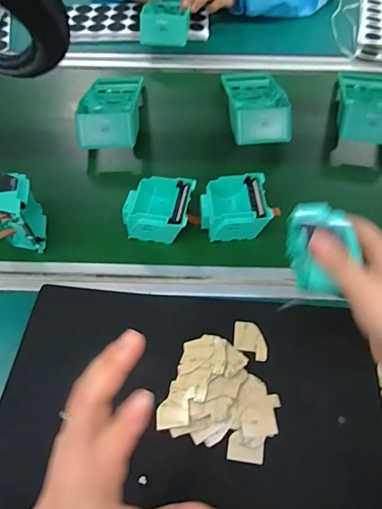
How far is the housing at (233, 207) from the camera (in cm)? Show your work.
Opposite edges: (200, 212), (276, 212)
True size ≈ 9.3 cm
Apparent size = 276 - 200 = 76 px
Focal length ≈ 400 px
Depth = focal length * true size / apparent size = 400 * 9.3 / 76 = 48.9 cm
